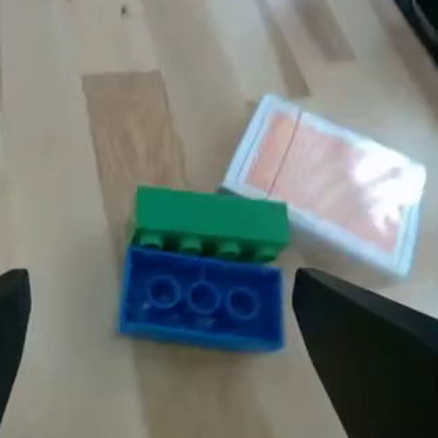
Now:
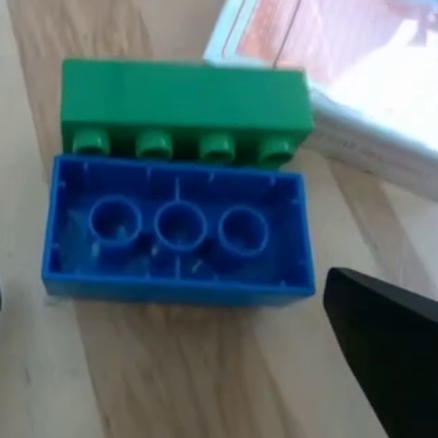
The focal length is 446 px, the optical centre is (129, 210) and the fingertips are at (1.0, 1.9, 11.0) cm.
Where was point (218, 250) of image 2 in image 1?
[226, 314]
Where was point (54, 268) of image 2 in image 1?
[127, 319]
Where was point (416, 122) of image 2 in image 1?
[359, 239]
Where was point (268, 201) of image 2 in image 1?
[258, 285]
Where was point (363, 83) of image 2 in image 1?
[327, 207]
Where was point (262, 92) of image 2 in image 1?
[259, 217]
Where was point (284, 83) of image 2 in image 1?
[273, 211]
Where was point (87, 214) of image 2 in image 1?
[146, 285]
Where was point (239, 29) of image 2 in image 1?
[248, 165]
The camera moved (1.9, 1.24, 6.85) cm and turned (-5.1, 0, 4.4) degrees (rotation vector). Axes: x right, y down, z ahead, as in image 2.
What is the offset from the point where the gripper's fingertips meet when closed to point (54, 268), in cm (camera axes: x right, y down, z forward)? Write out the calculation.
In image 1: (127, 319)
Lens distortion: small
Corrected for the turn = (127, 319) rotated by (5.1, 0, -4.4) degrees = (134, 278)
Shift in x = 134 − 54 = 80 px
Pixels from centre = 134 − 129 = 5 px
Depth = (focal length × move right − pixels from centre × move ahead) / shift = (446 × 1.9 − 5 × 6.85) / 80 = (847.4 − 34.25) / 80 = 813.15 / 80 = 10.2 cm
Right of the camera = (x − centre x) × depth / focal length = (54 − 129) × 10.2 / 446 = -1.7 cm
Down from the camera = (y − centre y) × depth / focal length = (268 − 210) × 10.2 / 446 = 1.3 cm
From the fingertips = (right, down, depth) − fingertips = (-1.7, 1.3, 10.2) − (1.0, 1.9, 11.0) = (-2.7, -0.6, -0.8) cm
Between the fingers? maybe
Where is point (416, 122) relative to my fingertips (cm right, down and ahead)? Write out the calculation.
In image 1: (359, 239)
Lens distortion: small
Corrected for the turn = (359, 239) rotated by (5.1, 0, -4.4) degrees = (359, 182)
Shift in y = 182 − 122 = 60 px
Pixels from centre = 182 − 210 = -28 px
Depth = (focal length × move down − pixels from centre × move ahead) / shift = (446 × 1.24 − (-28) × 6.85) / 60 = (553.04 − (-191.8)) / 60 = 744.84 / 60 = 12.4 cm
Right of the camera = (x − centre x) × depth / focal length = (416 − 129) × 12.4 / 446 = 8.0 cm
Down from the camera = (y − centre y) × depth / focal length = (122 − 210) × 12.4 / 446 = -2.4 cm
From the fingertips = (right, down, depth) − fingertips = (8.0, -2.4, 12.4) − (1.0, 1.9, 11.0) = (7.0, -4.3, 1.4) cm
Between the fingers? no
